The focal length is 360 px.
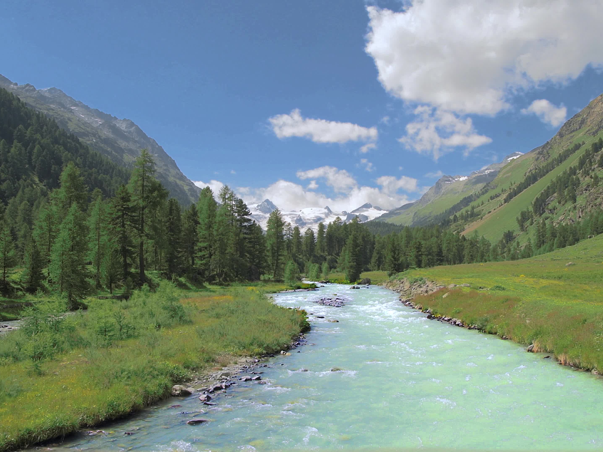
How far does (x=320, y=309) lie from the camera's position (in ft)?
147

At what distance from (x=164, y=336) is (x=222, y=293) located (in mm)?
31764

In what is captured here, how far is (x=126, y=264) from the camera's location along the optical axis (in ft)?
170

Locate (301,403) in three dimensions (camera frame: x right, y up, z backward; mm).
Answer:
(45, -7509, -15042)

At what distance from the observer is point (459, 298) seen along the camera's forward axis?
38.9 m

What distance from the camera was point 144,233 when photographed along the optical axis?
50.9m

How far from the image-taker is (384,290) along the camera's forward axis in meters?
77.3

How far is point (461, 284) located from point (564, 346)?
87.8ft

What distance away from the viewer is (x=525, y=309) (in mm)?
27803

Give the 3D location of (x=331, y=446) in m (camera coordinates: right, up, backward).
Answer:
(0.98, -7.04, -11.31)

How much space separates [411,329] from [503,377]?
1372cm

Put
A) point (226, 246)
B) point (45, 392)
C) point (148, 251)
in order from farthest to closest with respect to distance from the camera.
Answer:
point (226, 246) > point (148, 251) > point (45, 392)

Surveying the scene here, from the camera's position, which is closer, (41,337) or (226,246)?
(41,337)

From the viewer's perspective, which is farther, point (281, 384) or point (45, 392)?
point (281, 384)

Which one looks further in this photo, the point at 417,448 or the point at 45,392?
the point at 45,392

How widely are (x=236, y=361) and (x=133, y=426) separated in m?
8.94

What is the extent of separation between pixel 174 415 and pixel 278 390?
15.2 ft

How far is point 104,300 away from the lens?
36.4 metres

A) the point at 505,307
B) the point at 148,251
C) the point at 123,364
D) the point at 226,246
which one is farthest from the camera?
the point at 226,246

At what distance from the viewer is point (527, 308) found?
27.9 metres

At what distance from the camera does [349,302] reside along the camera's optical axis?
2086 inches

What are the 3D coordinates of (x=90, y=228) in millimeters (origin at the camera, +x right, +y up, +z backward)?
(-30218, -391, -54246)

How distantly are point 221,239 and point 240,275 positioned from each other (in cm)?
1220
